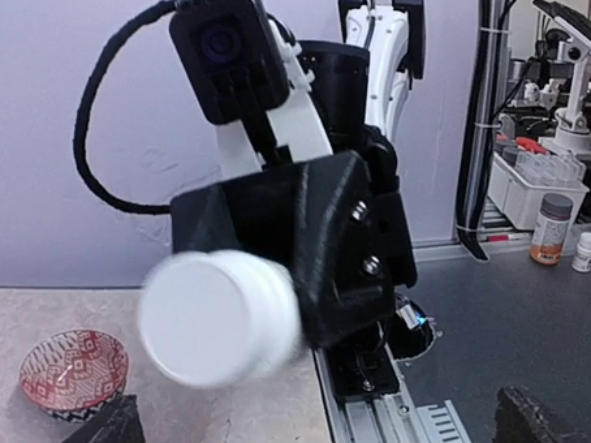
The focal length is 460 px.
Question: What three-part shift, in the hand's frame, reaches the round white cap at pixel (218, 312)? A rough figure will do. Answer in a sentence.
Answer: It's 1 inch to the left, 1 inch up and 0 inches forward.

